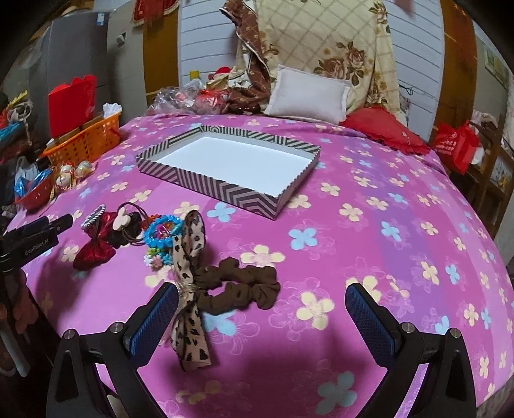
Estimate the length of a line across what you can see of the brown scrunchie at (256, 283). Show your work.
True size ≈ 7.3 cm
Edge pixels: (198, 288), (276, 280)
Size in pixels = √((276 - 198)² + (288 - 280)²) = 78 px
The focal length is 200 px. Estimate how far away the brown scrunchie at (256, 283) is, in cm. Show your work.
Depth = focal length × true size / size in pixels = 200 × 7.3 / 78 = 18.7 cm
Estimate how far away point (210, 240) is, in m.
0.233
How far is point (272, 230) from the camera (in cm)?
24.7
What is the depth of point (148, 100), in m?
1.148
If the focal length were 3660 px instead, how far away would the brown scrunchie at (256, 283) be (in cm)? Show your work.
Depth = focal length × true size / size in pixels = 3660 × 7.3 / 78 = 342.5 cm
